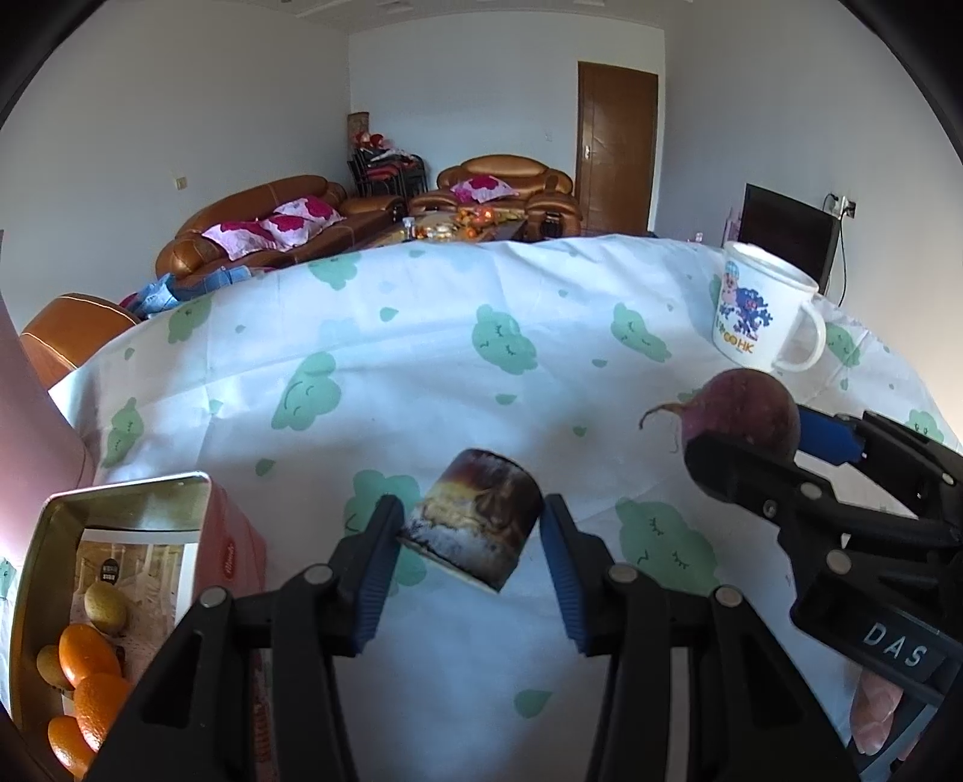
Operator: Which would a tape measure from the camera show a bigger reading for, the purple fruit at pixel 744,403 or the white printed mug?
Options: the white printed mug | the purple fruit
Robot: the white printed mug
Operator: With x increasing rightward, is the step dx from the image centre to the purple fruit at pixel 744,403 positive?
Options: no | yes
Robot: yes
